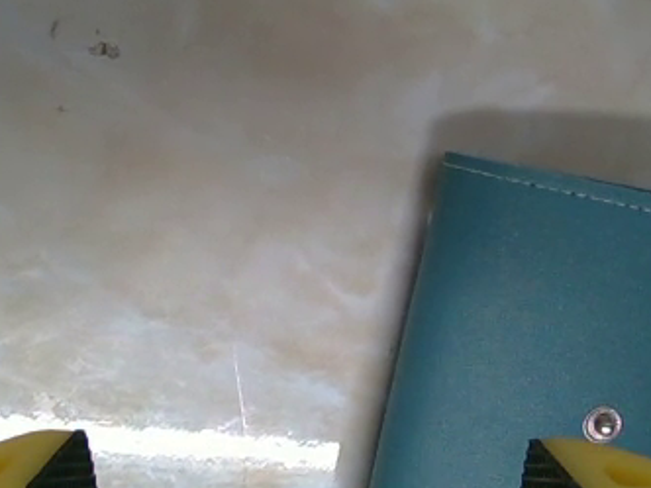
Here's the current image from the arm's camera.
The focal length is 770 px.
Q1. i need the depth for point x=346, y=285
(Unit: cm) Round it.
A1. 18 cm.

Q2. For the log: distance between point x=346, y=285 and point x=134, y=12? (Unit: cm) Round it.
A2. 7 cm.

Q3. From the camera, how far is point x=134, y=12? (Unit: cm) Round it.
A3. 14 cm.

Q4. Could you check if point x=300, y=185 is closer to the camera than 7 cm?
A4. Nope.

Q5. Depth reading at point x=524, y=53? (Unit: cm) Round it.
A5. 18 cm.

